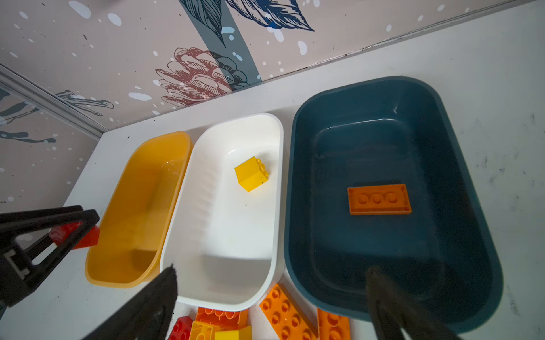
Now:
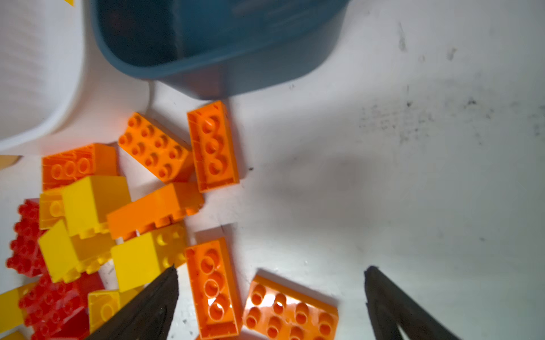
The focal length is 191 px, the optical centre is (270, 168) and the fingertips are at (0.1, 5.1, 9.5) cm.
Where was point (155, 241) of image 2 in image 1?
out of view
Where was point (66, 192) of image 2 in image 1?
[218, 334]
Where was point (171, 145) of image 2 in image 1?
[303, 327]
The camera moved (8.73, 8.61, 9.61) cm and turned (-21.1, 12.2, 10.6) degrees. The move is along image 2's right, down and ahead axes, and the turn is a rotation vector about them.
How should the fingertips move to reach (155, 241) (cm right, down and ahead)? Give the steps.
Match in image 1: out of view, so can't triangulate
Depth: about 14.0 cm
Right of the camera: about -8.4 cm
Down from the camera: about 5.1 cm
Offset = (right, down, depth) - fingertips = (-8.4, 5.1, 14.0) - (0.1, 5.1, 9.5) = (-8.5, 0.0, 4.5) cm
Between the fingers? no
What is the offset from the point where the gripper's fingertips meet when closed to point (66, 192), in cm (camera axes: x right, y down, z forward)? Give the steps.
Match in image 1: (218, 334)
Lens distortion: small
With the camera's turn undone = (218, 334) rotated by (21.1, -12.2, -10.6) degrees = (209, 251)
Parallax in x = 209 - 66 = 143 px
Pixels from centre = 209 - 270 = -61 px
Depth = (focal length * move right - pixels from centre * move ahead) / parallax = (191 * 8.73 - (-61) * 9.61) / 143 = (1667.43 - (-586.21)) / 143 = 2253.64 / 143 = 15.8 cm
Right of the camera: about -17.0 cm
Down from the camera: about 1.9 cm
Offset = (right, down, depth) - fingertips = (-17.0, 1.9, 15.8) - (0.1, 5.1, 9.5) = (-17.1, -3.2, 6.3) cm
Between the fingers? no
